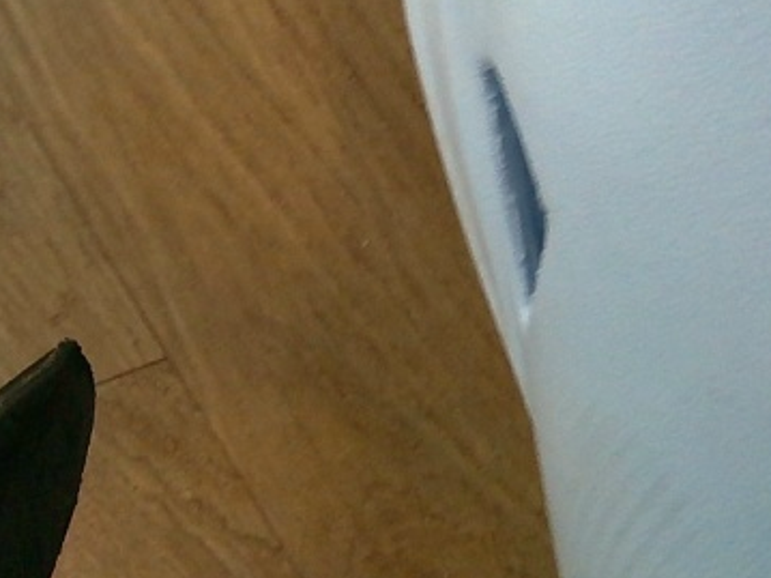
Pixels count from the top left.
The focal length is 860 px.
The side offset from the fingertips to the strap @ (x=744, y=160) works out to 2.3 centimeters to the right.
